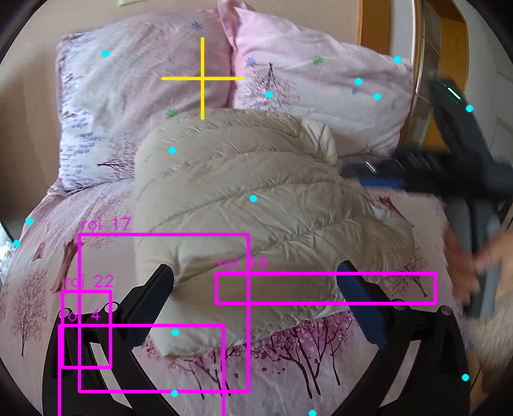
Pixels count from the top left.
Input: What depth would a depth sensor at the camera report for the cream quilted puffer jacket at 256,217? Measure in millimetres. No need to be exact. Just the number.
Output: 126
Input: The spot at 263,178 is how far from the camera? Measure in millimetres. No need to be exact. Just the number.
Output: 147
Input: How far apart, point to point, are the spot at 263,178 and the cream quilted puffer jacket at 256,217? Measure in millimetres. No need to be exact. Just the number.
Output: 36
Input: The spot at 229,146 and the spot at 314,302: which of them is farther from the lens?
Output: spot at 229,146
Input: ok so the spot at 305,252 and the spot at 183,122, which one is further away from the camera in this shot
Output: spot at 183,122
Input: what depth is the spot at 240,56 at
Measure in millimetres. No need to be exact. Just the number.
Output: 315
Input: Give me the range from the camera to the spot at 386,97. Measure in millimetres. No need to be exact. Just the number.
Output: 347
